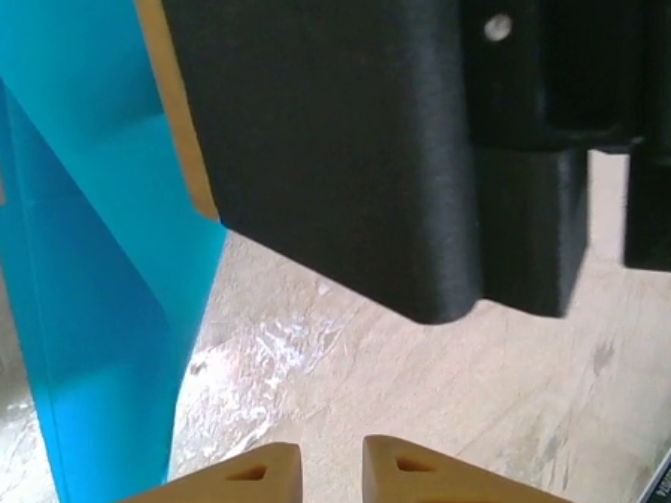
* **farther target (the spot at (146, 341), the spot at (549, 424)):** The spot at (549, 424)
* **farther target (the spot at (266, 417), the spot at (166, 272)):** The spot at (266, 417)
* **farther target (the spot at (45, 29), the spot at (237, 447)):** The spot at (237, 447)
* **depth to the paper plane at pixel (75, 254):** 11 cm
* **the spot at (69, 451) range from camera:** 11 cm
* **Euclidean the spot at (237, 447)–the paper plane at pixel (75, 254):** 6 cm
